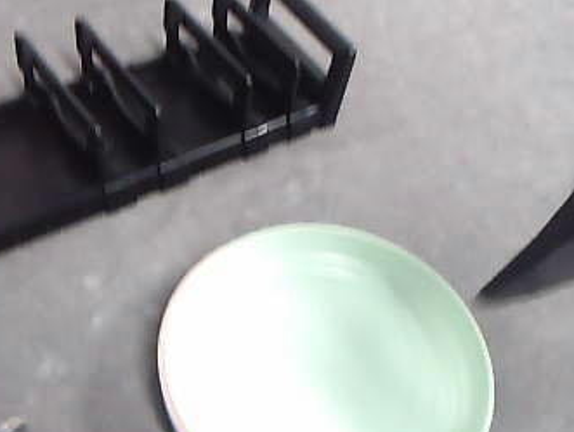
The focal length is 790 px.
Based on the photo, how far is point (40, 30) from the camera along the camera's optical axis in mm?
673

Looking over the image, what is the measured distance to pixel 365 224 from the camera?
1.982ft

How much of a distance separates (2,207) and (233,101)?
0.185 m

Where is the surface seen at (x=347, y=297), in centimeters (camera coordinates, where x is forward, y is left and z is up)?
(55.0, -4.3, -5.8)

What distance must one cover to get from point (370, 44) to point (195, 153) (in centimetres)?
25.2

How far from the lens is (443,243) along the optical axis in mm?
606

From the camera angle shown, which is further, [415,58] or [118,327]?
[415,58]

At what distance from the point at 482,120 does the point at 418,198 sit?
131 millimetres

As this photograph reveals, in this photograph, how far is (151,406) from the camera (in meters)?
0.473

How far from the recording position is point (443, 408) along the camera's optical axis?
0.507m

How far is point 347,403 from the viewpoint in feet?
1.628

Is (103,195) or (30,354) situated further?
(103,195)

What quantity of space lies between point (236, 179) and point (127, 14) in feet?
0.677

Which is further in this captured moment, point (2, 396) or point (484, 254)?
point (484, 254)

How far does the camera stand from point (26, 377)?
1.544 feet

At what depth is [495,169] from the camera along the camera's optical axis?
2.215 feet

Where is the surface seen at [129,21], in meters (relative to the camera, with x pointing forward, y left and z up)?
(0.704, 0.137, 0.169)

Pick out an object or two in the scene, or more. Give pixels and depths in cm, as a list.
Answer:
- rack [68,144]: 58.5 cm
- green plate [325,368]: 50.9 cm
